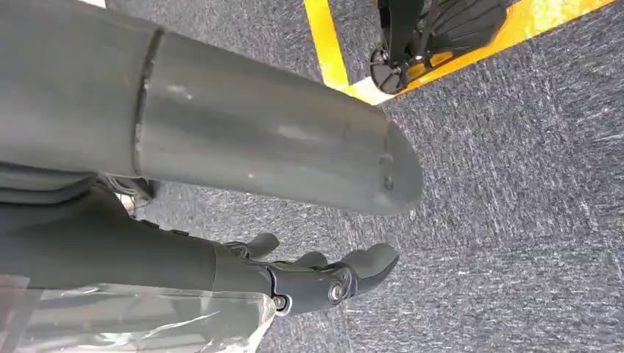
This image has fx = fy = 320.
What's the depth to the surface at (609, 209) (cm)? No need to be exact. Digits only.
44
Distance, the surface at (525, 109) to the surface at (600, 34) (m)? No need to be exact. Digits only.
0.12
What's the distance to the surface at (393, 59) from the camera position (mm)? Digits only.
534
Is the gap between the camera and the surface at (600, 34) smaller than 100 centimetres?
Yes
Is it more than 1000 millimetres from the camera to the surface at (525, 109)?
No
